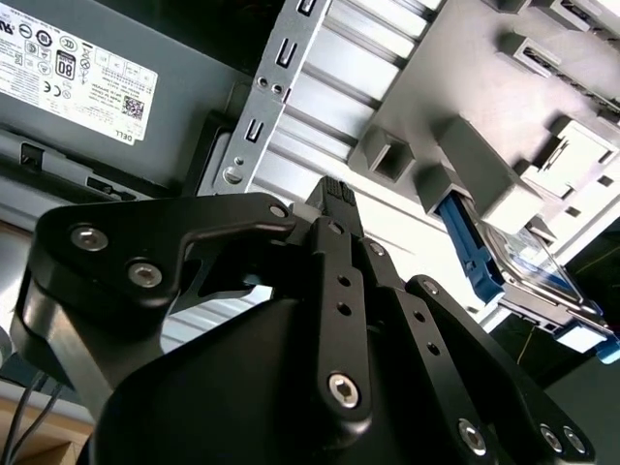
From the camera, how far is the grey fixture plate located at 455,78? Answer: About 0.321 m
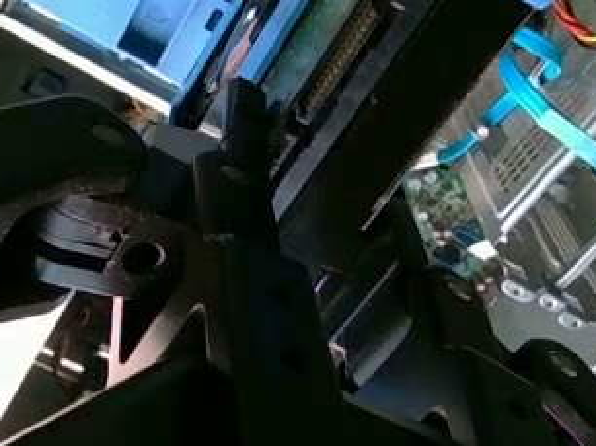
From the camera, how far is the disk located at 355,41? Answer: About 0.138 m
